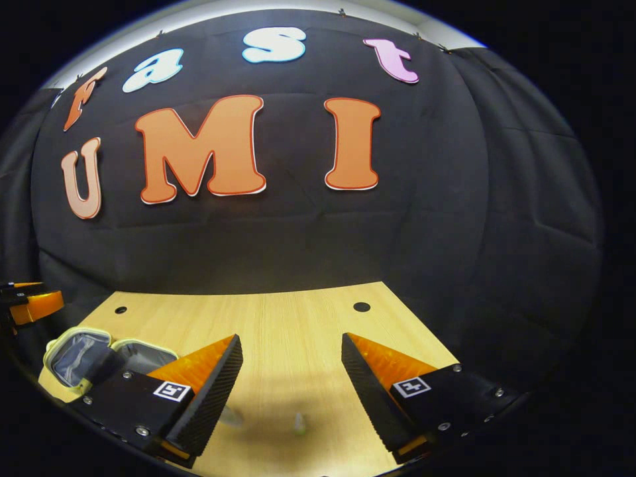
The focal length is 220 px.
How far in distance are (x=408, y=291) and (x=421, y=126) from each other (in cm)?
69.7

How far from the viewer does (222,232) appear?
1.780 ft

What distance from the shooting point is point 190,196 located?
18.64 inches

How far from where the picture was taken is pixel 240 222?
1.778 feet

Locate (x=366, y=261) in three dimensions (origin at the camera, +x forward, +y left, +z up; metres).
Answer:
(0.699, -0.166, -0.085)

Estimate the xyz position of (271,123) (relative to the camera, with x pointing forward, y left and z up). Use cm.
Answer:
(44.8, 10.2, 32.7)

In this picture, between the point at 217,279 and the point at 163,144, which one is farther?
the point at 217,279

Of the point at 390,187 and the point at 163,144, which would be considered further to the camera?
the point at 390,187

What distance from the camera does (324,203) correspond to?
57.6cm

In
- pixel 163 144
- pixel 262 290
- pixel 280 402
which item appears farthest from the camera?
pixel 262 290

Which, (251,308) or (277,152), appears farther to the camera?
(251,308)

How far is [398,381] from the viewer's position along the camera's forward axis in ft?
0.254

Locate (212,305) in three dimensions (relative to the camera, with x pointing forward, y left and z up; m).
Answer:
(0.585, 0.331, -0.246)

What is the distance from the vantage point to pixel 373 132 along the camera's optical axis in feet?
1.691

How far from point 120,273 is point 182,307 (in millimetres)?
295

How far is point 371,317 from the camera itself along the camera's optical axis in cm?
55.4

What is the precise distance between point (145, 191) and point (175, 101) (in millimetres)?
300

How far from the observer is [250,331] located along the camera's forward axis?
0.489m

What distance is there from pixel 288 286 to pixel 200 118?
2.067ft

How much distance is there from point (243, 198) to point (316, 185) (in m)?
0.196

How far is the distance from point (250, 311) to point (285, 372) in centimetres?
26.6

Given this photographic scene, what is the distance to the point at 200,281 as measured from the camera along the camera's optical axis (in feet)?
1.960

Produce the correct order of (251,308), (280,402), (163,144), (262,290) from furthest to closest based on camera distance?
(262,290)
(251,308)
(163,144)
(280,402)
